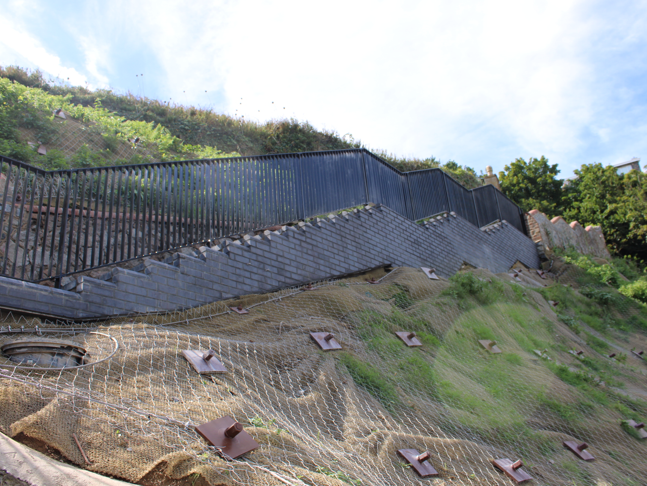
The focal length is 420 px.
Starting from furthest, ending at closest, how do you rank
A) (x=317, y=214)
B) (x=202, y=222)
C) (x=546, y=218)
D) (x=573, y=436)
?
(x=546, y=218) > (x=317, y=214) > (x=202, y=222) > (x=573, y=436)

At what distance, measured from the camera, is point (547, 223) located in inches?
589

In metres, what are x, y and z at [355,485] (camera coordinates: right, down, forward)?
(0.17, 1.29, 2.26)

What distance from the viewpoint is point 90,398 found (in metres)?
2.42

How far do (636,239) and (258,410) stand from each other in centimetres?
2223

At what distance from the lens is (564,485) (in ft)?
10.6

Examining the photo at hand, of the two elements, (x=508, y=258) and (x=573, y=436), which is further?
(x=508, y=258)

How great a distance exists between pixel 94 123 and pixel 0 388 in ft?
30.9

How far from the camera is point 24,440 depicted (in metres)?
2.04

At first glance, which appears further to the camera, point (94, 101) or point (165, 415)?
point (94, 101)

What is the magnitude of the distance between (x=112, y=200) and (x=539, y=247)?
44.7ft

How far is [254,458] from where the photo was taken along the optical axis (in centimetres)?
223

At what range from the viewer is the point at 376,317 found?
5172mm

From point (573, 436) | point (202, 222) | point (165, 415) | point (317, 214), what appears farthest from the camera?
point (317, 214)

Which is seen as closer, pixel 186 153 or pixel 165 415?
pixel 165 415

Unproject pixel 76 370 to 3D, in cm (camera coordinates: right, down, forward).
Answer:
(-165, 85, 284)

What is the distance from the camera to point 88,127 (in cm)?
969

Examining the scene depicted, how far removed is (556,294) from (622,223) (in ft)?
43.1

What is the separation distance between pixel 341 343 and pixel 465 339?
78.7 inches

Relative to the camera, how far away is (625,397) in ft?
17.9

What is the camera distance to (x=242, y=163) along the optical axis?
6.25 metres

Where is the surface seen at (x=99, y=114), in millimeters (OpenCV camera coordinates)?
(-5741, -3293, 10846)

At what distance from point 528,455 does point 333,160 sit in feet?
17.8
